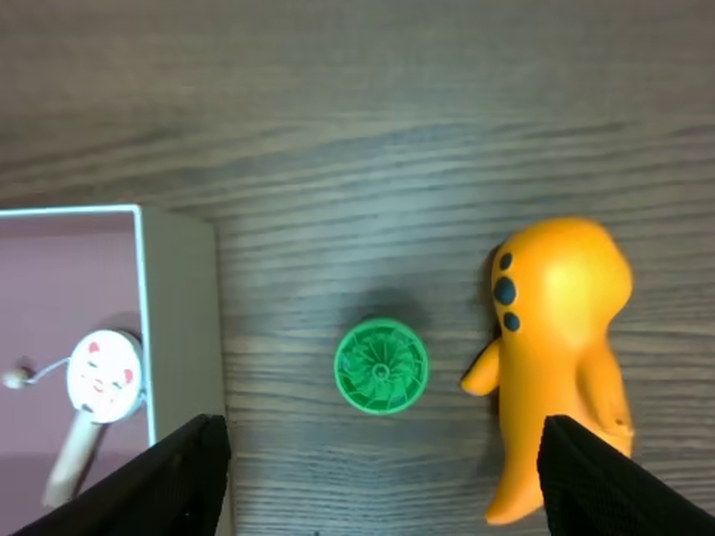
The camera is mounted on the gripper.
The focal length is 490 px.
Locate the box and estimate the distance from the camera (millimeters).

x=179, y=283, 230 mm

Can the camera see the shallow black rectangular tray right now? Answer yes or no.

no

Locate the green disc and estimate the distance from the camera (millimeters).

x=382, y=367, 256 mm

